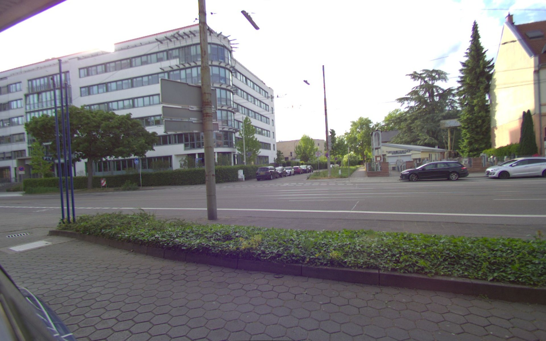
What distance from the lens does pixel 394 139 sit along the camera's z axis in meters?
78.3

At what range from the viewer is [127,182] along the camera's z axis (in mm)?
31227

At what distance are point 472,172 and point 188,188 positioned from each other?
2710 centimetres

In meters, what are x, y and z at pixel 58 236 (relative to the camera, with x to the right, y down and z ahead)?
(-5.63, 1.75, 7.59)

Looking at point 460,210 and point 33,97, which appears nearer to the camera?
point 460,210

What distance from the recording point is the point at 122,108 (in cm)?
4539

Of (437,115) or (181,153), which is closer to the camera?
(181,153)

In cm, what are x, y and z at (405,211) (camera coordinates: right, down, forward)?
(468, 141, 973)

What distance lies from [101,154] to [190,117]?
2764cm

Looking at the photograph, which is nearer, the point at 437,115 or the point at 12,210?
the point at 12,210

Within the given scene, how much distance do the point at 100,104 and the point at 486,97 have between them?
5796cm

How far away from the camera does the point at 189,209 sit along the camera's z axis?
44.2 ft

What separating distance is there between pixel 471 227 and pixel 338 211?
14.0 ft

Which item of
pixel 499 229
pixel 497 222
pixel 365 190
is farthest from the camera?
pixel 365 190

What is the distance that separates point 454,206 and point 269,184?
18856 millimetres

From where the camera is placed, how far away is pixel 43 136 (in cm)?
3239

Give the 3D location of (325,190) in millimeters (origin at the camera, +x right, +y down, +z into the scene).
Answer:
(3669, 1331, 18390)

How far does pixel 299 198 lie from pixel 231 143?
3003 cm

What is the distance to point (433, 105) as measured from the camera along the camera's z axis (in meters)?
73.2

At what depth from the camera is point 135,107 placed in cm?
4432

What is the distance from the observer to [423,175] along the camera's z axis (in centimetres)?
2282

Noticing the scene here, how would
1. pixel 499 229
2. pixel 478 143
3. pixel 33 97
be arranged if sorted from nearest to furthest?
pixel 499 229 → pixel 478 143 → pixel 33 97

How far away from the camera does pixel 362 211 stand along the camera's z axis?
10083 mm
